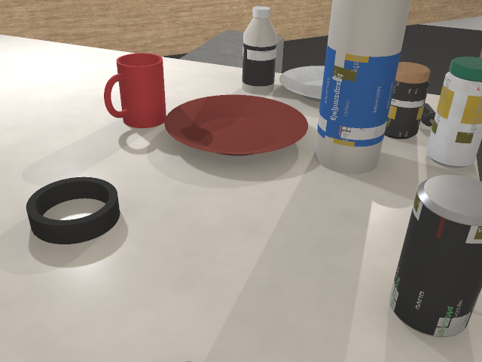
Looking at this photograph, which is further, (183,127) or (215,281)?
(183,127)

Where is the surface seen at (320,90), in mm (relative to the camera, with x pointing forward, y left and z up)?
(869, -146, 165)

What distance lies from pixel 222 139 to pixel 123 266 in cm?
28.4

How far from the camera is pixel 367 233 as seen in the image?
1.679ft

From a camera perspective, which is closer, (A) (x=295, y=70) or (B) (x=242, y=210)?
(B) (x=242, y=210)

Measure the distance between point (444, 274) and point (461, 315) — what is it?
0.048 m

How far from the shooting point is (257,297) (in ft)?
1.400

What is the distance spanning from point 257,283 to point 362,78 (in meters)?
0.273

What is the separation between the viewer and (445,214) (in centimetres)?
33.7

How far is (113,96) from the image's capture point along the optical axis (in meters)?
0.830

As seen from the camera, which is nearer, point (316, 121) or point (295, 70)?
point (316, 121)

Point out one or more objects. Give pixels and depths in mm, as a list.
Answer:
- plate (236, 124): 733 mm
- jar (407, 100): 675 mm

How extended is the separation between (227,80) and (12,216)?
20.18 inches

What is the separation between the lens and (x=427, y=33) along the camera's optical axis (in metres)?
4.306

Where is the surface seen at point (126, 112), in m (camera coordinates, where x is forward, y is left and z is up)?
(0.711, 0.172, 0.103)

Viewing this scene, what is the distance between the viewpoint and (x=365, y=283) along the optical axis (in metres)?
0.445

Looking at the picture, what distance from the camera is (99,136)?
0.695 metres

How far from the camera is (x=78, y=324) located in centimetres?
39.5
